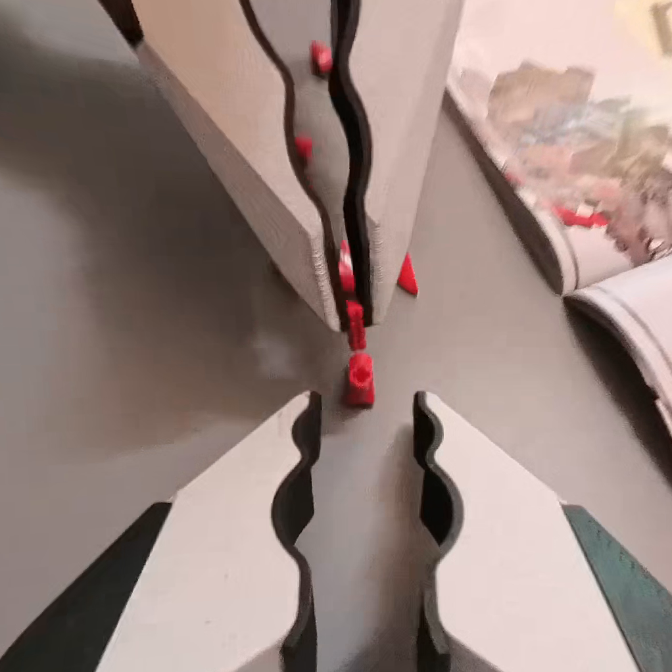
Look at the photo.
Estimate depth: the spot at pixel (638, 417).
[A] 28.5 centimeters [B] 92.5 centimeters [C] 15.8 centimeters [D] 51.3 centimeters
C

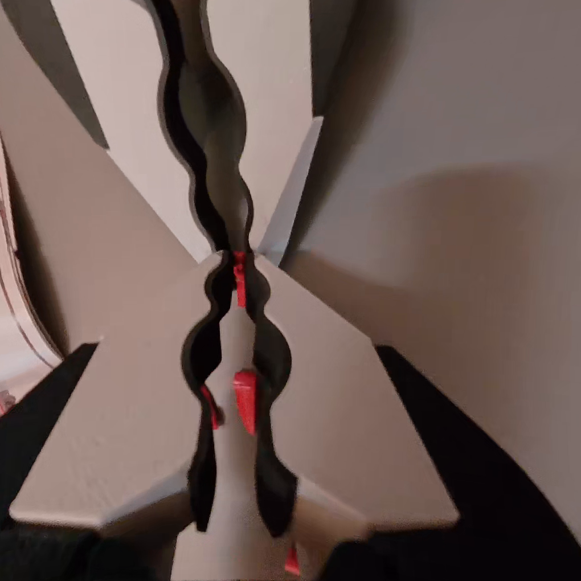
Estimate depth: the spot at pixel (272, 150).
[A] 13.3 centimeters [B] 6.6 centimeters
A

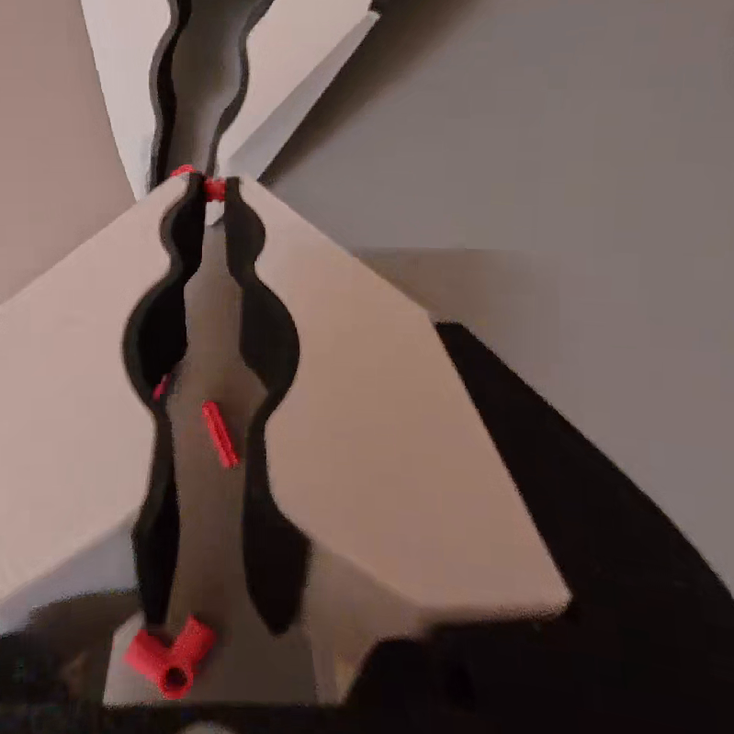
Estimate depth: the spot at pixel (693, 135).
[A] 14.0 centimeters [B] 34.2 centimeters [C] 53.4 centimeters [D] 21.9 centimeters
D

